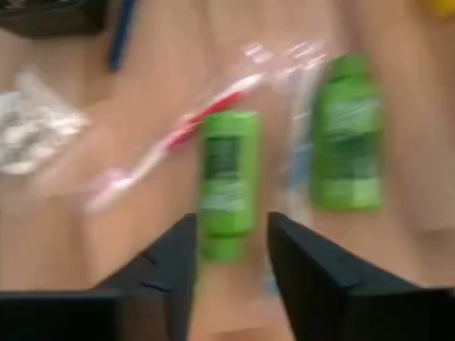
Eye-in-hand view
The breadth of the green bottle @ column 348, row 115 is about 3.8 cm.
The green bottle @ column 348, row 115 and the black basket differ in depth, and the closer of them is the green bottle.
